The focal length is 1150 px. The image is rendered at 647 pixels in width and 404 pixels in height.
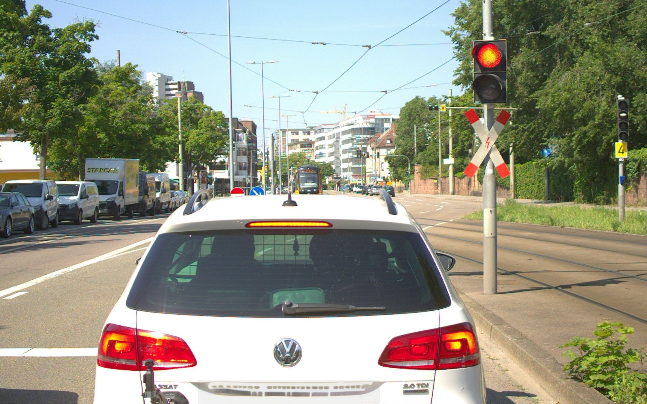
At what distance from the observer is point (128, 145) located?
74.1 m

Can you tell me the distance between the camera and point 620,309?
12224 millimetres

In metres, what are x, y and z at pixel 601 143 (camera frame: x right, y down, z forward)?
(13.05, -2.50, 53.74)

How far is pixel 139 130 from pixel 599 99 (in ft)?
89.6

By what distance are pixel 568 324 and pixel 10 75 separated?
38.9 metres

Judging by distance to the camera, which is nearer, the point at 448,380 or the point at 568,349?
the point at 448,380

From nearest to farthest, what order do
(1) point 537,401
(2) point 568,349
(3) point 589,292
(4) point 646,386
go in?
(4) point 646,386
(1) point 537,401
(2) point 568,349
(3) point 589,292

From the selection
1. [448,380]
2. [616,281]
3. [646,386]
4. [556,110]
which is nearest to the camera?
[448,380]

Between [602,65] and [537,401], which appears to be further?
[602,65]

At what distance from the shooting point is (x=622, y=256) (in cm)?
2064

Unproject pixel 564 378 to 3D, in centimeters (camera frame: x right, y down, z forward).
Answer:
(173, 128, 821)

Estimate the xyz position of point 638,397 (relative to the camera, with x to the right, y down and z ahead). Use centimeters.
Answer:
(190, 119, 691)

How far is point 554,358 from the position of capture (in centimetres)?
903

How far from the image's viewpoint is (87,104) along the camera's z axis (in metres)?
56.3

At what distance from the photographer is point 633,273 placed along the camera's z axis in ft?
55.1

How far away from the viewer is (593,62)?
5520 cm

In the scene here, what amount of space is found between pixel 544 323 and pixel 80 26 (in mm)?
48112

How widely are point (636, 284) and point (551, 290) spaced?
1356 millimetres

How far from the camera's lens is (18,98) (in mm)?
46782

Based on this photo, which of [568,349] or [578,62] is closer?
[568,349]

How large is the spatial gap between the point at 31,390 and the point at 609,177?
4814cm

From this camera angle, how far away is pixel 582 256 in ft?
68.8

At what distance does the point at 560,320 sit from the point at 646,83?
139ft
